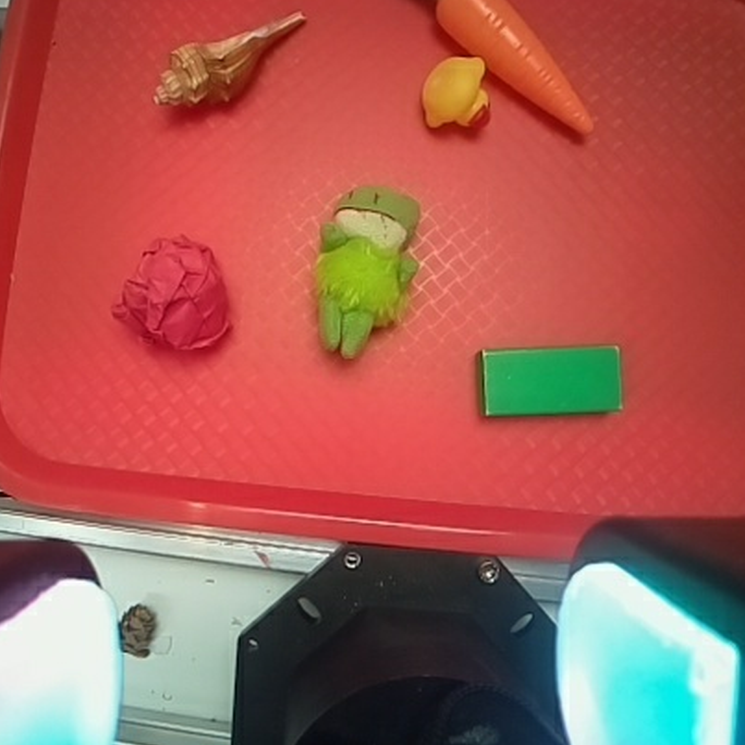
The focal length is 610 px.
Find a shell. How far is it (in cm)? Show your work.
Location: (220, 67)
Opposite edges: (223, 39), (238, 91)
Size in the image = sqrt((238 - 223)^2 + (91 - 39)^2) = 54 px
True size: about 2.5 cm
Distance from the camera = focal length * true size / size in the image = 610 * 2.5 / 54 = 28.2 cm
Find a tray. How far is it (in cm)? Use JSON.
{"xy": [681, 442], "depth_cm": 28.6}
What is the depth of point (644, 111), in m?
0.30
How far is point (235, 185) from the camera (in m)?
0.30
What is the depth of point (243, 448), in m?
0.29
